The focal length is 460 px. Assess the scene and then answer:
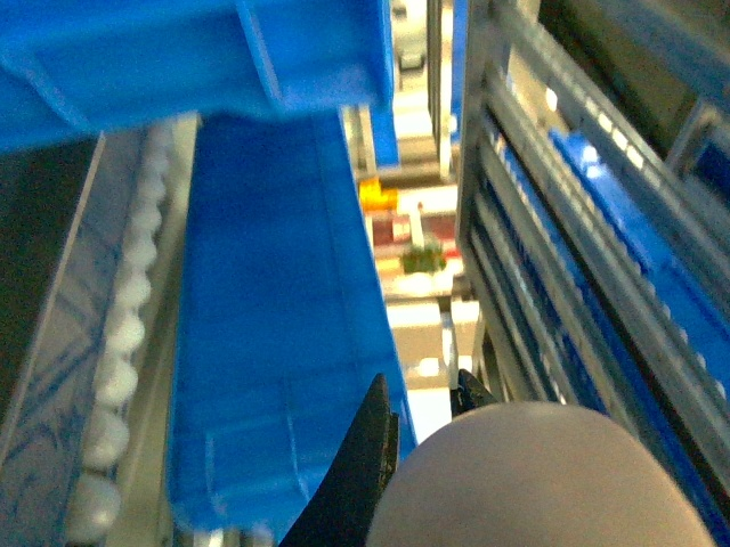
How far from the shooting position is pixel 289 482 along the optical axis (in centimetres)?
28.6

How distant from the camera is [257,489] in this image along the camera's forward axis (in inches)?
11.19

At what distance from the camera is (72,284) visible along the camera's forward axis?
8.32 inches

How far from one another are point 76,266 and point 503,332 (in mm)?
1138

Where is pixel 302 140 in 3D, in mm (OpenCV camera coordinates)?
(-78, -152, 485)

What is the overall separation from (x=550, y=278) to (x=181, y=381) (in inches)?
29.51

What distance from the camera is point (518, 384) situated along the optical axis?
116.2 centimetres

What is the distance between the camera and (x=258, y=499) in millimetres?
295

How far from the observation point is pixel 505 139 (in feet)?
3.151

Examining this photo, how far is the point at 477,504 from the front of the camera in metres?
0.063

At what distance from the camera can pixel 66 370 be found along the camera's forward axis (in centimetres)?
19.5

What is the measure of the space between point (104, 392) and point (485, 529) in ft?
0.890

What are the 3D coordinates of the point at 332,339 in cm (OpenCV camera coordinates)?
(-3.2, 4.0, 33.4)

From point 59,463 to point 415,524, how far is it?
18.1 centimetres

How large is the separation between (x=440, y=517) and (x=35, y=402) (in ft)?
0.585

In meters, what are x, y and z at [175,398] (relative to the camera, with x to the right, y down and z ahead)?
(-0.140, 0.079, 0.318)

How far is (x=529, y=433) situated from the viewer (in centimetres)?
7.1

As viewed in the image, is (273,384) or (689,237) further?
(689,237)

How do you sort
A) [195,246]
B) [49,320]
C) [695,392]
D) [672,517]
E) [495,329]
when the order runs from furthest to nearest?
[495,329], [695,392], [195,246], [49,320], [672,517]

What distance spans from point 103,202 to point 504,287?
1091 millimetres

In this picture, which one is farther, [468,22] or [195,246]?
[468,22]

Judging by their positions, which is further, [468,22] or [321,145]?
[468,22]

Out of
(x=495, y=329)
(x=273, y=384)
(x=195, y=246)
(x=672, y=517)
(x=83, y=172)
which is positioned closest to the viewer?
(x=672, y=517)
